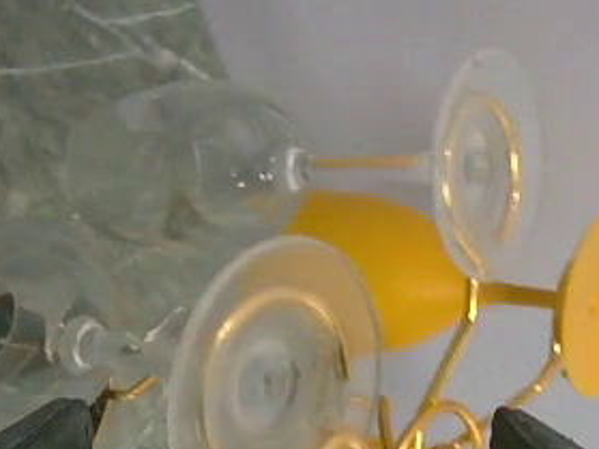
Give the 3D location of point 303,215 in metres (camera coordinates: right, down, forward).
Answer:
(0.002, -0.003, 0.390)

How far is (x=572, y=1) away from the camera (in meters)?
0.423

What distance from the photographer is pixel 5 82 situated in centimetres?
46.5

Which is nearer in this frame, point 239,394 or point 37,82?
point 239,394

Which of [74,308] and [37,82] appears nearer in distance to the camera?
[74,308]

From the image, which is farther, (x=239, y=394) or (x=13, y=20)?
(x=13, y=20)

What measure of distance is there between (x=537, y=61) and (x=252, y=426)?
1.070 ft

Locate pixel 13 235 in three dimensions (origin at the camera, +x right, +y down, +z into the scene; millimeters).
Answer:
(-87, 3, 255)

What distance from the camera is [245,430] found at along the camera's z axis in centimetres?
18.2

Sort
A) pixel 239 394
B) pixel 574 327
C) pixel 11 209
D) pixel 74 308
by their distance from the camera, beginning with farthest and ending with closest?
1. pixel 11 209
2. pixel 574 327
3. pixel 74 308
4. pixel 239 394

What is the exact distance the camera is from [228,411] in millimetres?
177

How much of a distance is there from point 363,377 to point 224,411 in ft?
0.159

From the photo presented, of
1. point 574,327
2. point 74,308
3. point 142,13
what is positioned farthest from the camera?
point 142,13

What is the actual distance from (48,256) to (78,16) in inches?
11.16

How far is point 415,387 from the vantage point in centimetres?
67.3

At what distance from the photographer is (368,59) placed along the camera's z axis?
516 mm

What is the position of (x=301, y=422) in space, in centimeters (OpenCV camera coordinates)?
(0.1, 4.7, 19.6)

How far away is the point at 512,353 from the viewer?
58.5cm

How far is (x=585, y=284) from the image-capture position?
31.8cm

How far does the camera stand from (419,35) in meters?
0.486

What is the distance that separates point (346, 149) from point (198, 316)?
411 mm

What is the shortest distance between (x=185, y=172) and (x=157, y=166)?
0.53 inches
